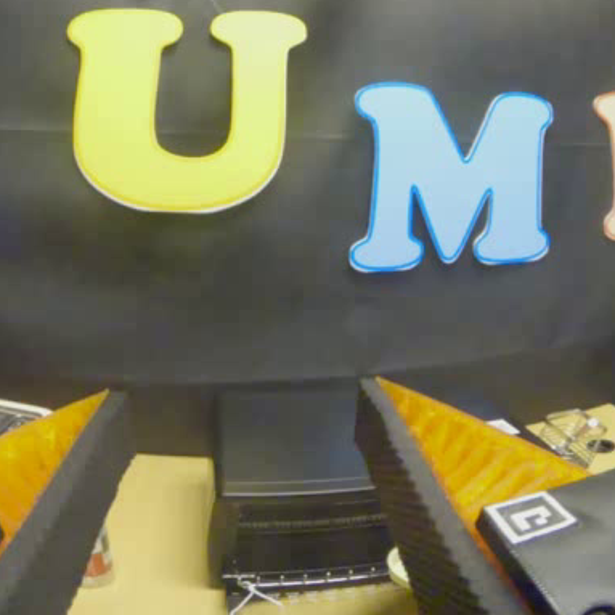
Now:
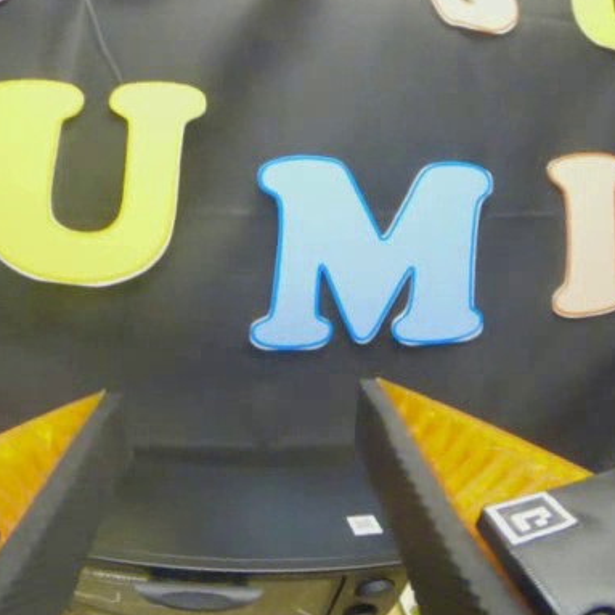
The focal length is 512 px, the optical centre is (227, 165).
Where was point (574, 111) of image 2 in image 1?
[613, 55]
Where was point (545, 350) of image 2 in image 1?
[598, 274]
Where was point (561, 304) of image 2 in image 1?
[611, 228]
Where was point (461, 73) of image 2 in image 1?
[519, 16]
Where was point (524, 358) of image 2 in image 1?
[581, 282]
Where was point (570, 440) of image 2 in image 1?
out of view
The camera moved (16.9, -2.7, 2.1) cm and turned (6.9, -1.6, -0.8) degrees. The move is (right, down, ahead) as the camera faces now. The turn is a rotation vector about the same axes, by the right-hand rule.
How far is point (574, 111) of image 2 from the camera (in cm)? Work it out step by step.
Same point in image 1: (613, 55)
Lens distortion: too large to triangulate
Depth ≈ 74.7 cm
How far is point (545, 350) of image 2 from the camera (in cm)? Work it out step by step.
Same point in image 1: (598, 274)
Lens distortion: too large to triangulate
Depth ≈ 67.5 cm
